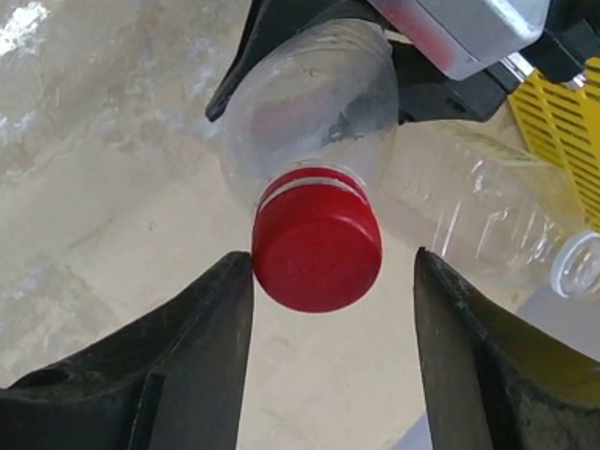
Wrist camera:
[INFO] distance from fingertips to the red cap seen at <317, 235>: 0.013 metres
